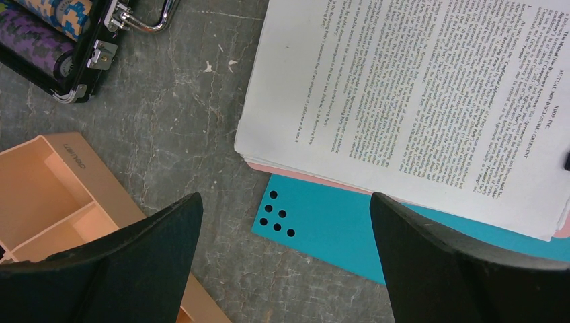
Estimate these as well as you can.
Moving sideways at a steady speed, the peach file rack located at (66, 202) would exit the picture slowest by heading which way, left or right?
Answer:
Right.
Would panning the wrist camera slightly left bring the peach file rack located at (66, 202) nearer the image centre?
Answer:
Yes.
